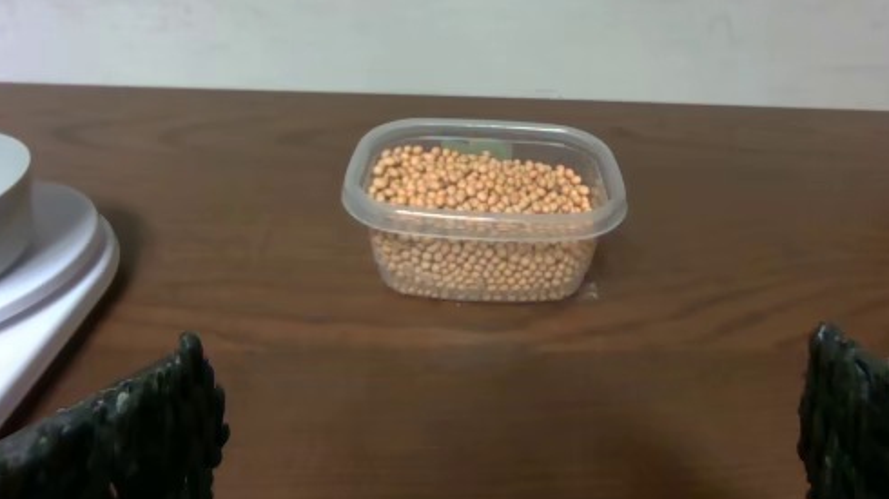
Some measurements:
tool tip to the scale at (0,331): 30.4 centimetres
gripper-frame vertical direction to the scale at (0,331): down
